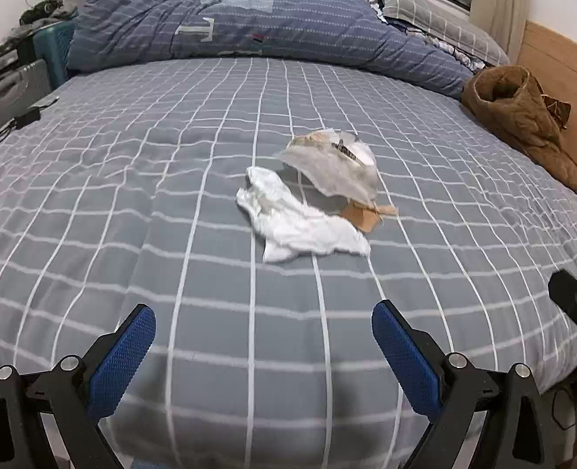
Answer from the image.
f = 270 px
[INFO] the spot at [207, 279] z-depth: 18.0 cm
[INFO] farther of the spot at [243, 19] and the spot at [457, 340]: The spot at [243, 19]
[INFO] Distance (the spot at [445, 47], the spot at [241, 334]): 115.1 cm
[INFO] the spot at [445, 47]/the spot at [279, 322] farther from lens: The spot at [445, 47]
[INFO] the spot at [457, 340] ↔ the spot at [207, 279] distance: 19.3 cm
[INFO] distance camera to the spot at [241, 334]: 15.8 cm
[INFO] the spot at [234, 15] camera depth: 62.0 cm
